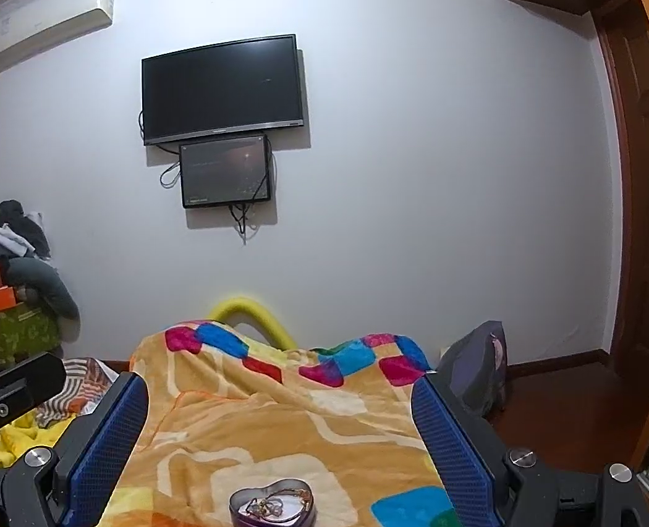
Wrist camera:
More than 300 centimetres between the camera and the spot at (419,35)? no
